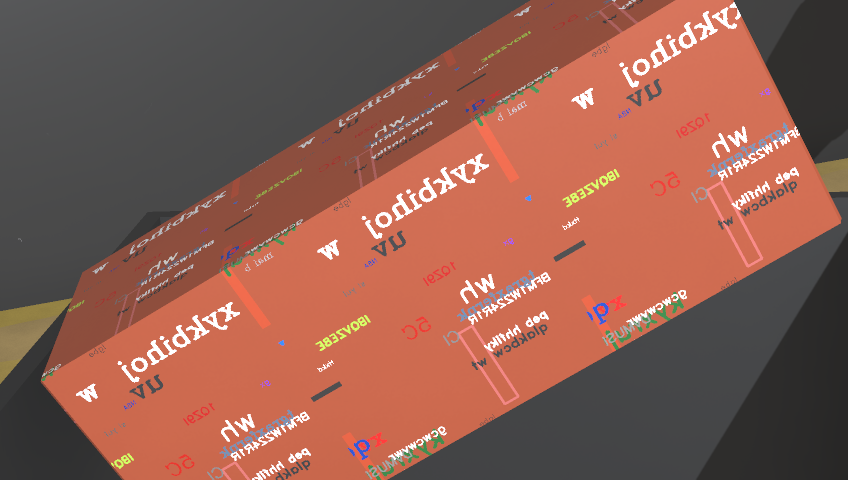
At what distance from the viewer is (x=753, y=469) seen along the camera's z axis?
0.47 metres

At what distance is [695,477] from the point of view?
479mm

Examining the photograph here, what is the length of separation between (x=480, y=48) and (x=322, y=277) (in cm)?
8.2

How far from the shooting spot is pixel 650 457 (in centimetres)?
47.7

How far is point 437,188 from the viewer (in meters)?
0.31

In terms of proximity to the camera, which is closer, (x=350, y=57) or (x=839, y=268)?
(x=839, y=268)

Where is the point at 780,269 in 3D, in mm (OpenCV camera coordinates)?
(125, 10, 447)

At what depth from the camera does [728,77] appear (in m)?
0.31

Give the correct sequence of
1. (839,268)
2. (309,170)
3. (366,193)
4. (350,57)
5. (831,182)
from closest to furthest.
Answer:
(366,193), (309,170), (839,268), (350,57), (831,182)

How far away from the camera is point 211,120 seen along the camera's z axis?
2.757 ft

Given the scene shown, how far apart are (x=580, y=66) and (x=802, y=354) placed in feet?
0.66

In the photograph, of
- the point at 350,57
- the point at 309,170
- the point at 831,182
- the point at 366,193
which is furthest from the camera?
the point at 831,182

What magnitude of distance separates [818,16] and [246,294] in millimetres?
768

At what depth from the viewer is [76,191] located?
825 mm

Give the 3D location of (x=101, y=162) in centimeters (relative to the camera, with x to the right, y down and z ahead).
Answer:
(-20.8, -5.0, 82.4)

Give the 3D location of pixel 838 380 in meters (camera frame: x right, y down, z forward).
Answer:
(0.149, 0.051, 0.460)

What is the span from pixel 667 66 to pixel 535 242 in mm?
54

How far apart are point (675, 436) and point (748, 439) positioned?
0.03m

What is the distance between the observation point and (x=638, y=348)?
462 mm

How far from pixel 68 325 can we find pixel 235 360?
0.05m

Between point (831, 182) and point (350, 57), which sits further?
point (831, 182)

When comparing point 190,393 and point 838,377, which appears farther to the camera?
point 838,377

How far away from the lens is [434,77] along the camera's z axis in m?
0.35
